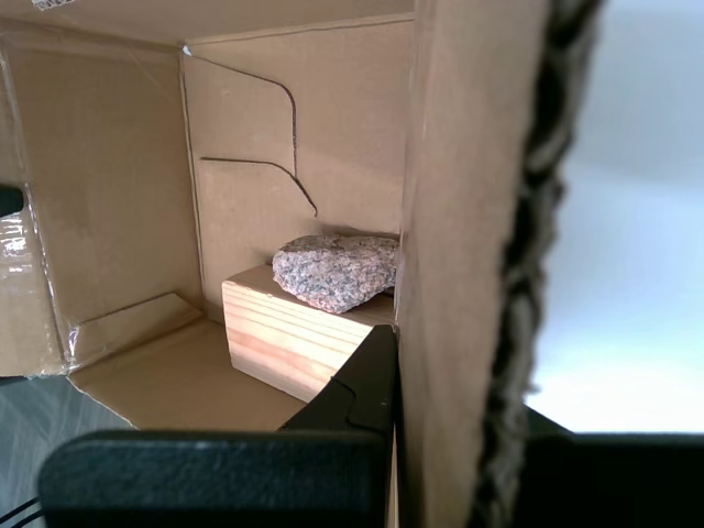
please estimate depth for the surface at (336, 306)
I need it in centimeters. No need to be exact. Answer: The image puts the surface at (336, 306) at a depth of 21 cm.
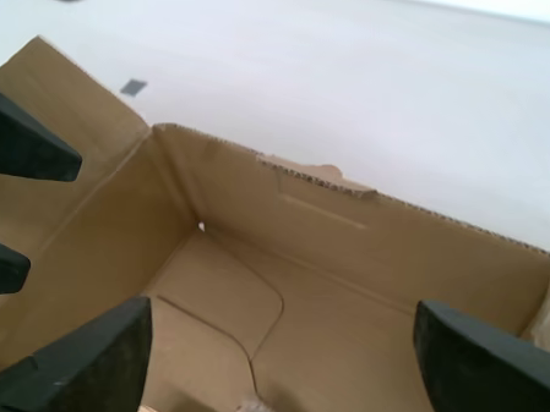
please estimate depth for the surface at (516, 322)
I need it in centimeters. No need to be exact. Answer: The image puts the surface at (516, 322) at a depth of 24 cm.
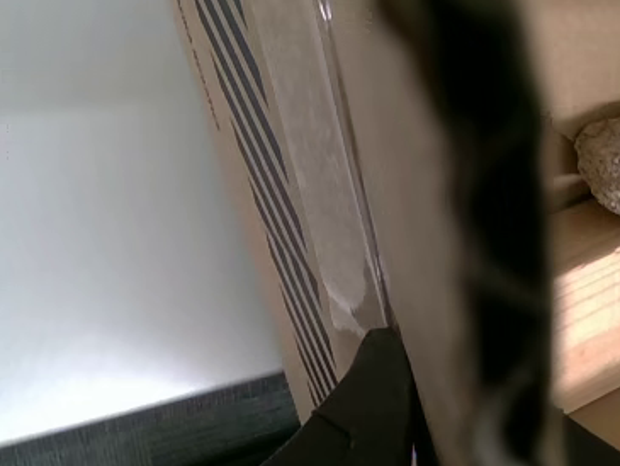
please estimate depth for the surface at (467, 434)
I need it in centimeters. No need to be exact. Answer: The image puts the surface at (467, 434) at a depth of 7 cm.
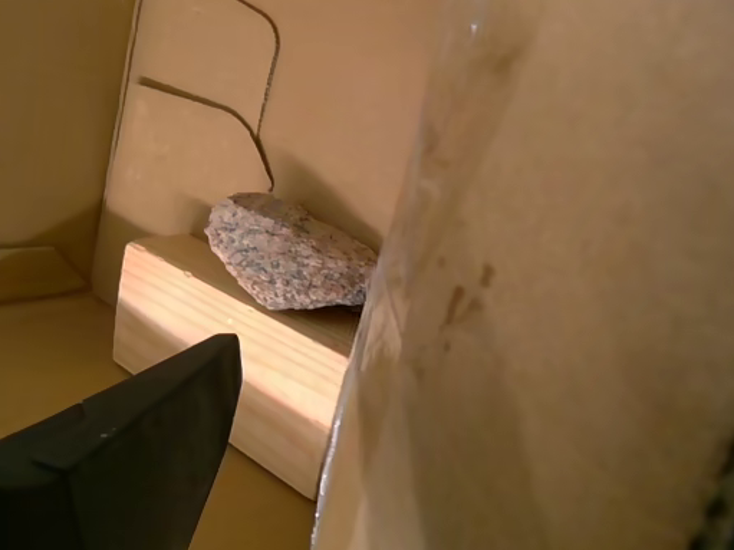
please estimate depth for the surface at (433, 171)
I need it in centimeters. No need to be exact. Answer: The image puts the surface at (433, 171) at a depth of 9 cm.
